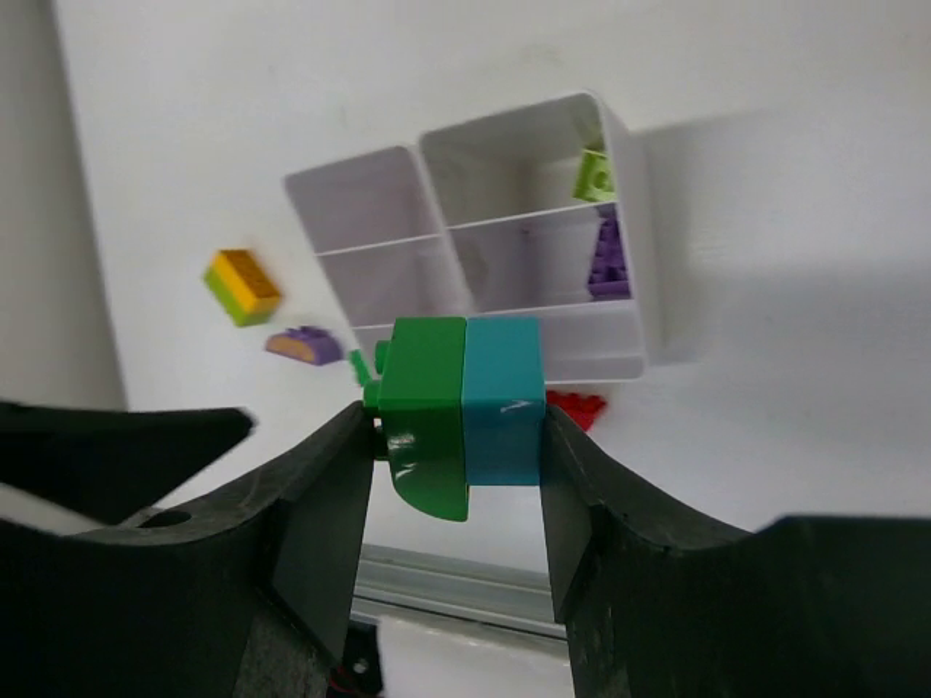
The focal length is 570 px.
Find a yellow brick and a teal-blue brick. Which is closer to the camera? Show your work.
Yellow brick: at (237, 268), depth ≈ 51.7 cm
Teal-blue brick: at (502, 367), depth ≈ 13.6 cm
Comparison: 13.6 < 51.7
Closer to the camera: teal-blue brick
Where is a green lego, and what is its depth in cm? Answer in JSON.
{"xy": [415, 399], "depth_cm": 12.9}
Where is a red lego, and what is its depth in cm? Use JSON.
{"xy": [584, 407], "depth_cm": 38.8}
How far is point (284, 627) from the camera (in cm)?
8.0
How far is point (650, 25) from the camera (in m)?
0.355
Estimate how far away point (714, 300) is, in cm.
36.4
